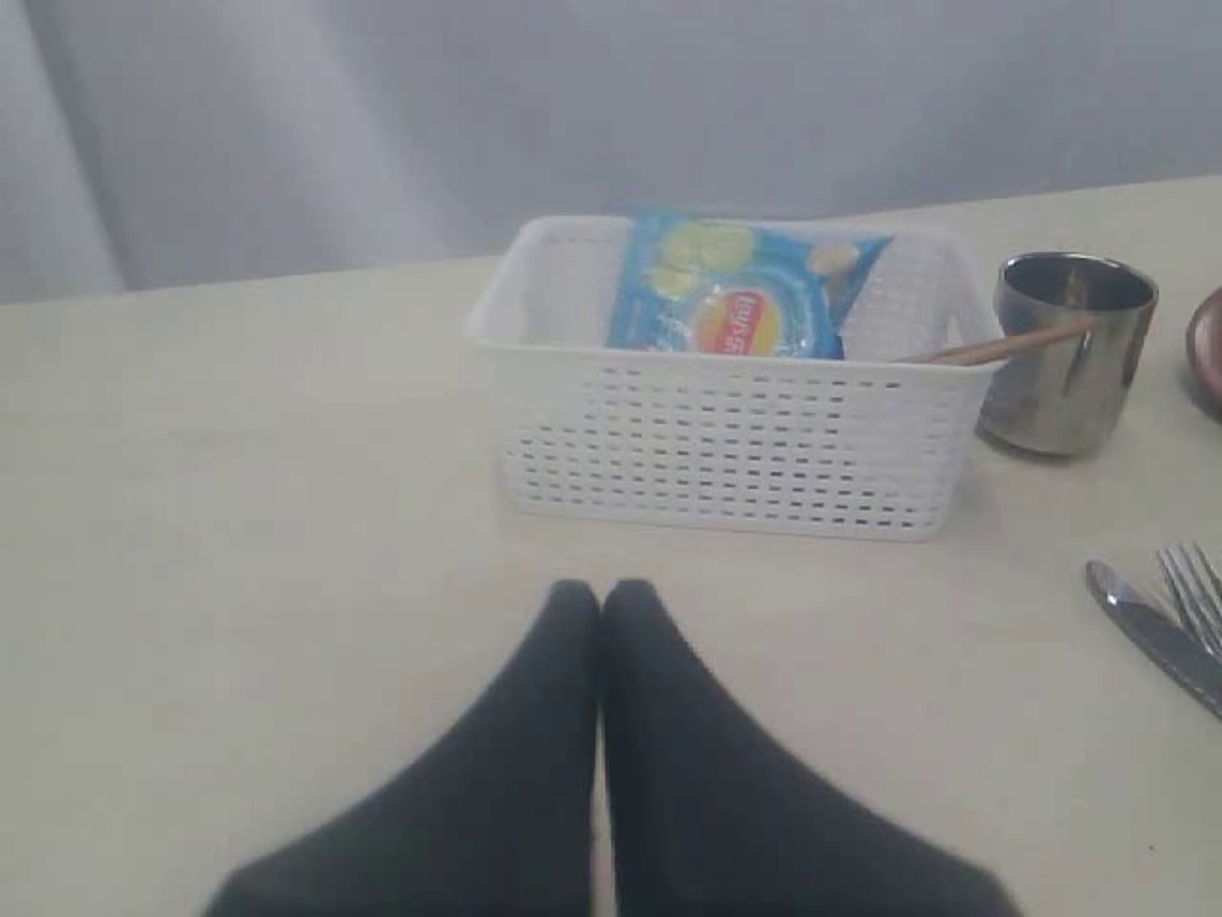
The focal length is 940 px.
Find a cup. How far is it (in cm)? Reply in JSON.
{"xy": [1068, 352], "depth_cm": 41.2}
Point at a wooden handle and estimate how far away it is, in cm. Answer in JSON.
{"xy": [984, 348], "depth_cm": 37.6}
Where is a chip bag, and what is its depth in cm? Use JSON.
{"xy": [736, 287], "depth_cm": 45.4}
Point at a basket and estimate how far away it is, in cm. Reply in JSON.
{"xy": [724, 449], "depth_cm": 39.4}
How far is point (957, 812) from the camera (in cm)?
30.0
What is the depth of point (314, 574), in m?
0.407
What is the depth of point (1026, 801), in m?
0.303
